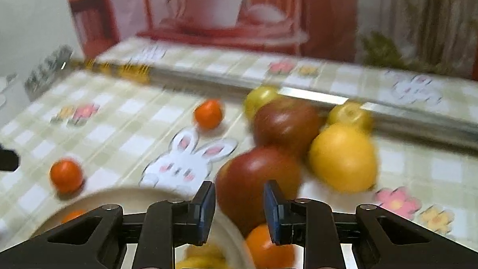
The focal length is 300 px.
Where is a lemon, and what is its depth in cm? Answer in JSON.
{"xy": [343, 159], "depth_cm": 22.3}
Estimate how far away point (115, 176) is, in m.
0.295
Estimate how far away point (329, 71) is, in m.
0.431
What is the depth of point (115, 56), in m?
0.577
